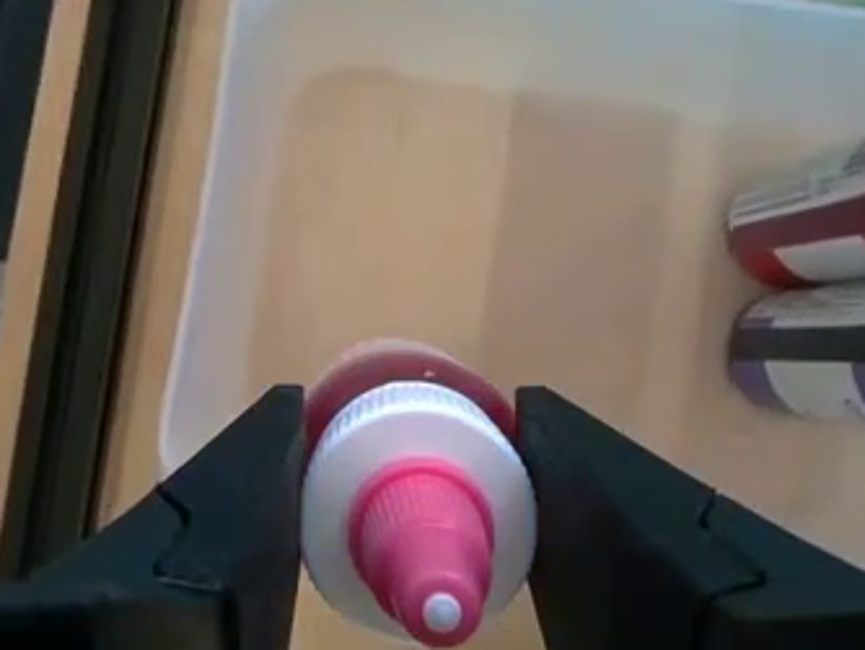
Prompt: What depth would a depth sensor at the camera report for the pink cap at (x=426, y=539)? Tell me briefly.
Response: The pink cap at (x=426, y=539) lies at roughly 8.0 cm from the camera.

Prompt: How wide does the hand have to open to take the pink cap at (x=426, y=539)? Tell me briefly.
Response: The pink cap at (x=426, y=539) is approximately 1.4 cm in width.

